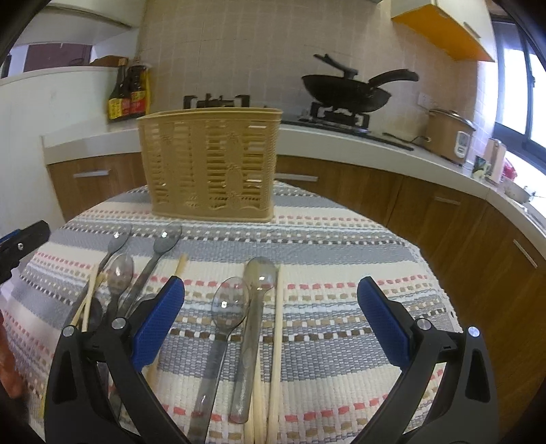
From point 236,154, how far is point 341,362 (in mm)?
236

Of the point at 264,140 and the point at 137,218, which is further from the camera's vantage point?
the point at 137,218

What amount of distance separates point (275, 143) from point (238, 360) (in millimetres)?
222

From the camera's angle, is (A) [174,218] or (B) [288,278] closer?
(B) [288,278]

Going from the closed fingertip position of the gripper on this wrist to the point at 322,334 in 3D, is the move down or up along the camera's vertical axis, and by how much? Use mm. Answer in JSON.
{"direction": "down", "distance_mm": 60}

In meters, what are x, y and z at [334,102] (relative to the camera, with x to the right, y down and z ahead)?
(0.197, -0.377, 0.568)

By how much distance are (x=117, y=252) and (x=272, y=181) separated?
0.728ft

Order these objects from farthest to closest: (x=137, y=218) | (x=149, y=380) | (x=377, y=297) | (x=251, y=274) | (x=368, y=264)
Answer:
(x=137, y=218)
(x=368, y=264)
(x=251, y=274)
(x=149, y=380)
(x=377, y=297)

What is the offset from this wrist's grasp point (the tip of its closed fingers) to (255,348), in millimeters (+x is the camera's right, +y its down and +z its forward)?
(-15, 62, 14)

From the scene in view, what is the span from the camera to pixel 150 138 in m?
0.22

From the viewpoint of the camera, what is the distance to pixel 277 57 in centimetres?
71.8

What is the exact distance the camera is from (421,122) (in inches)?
33.94

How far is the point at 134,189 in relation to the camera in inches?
13.60

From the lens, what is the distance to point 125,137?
0.33m

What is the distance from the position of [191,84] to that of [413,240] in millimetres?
1077

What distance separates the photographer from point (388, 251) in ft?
0.83

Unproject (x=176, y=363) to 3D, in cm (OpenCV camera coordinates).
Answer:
(-7.4, 10.9, 12.3)

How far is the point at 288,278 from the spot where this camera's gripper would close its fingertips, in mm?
85

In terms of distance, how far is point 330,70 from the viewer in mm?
750

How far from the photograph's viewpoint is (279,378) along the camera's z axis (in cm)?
12.3

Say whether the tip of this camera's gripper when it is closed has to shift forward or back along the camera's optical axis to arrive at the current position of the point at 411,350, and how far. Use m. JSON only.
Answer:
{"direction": "back", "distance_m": 0.078}

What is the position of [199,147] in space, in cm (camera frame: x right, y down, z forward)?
(-8.5, -8.8, 22.6)

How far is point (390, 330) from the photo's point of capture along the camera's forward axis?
0.218 ft

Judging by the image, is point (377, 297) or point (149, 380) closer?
point (377, 297)

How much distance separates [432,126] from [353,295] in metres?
1.04

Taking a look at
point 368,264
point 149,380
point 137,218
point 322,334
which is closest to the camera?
point 149,380

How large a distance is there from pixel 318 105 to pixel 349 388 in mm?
731
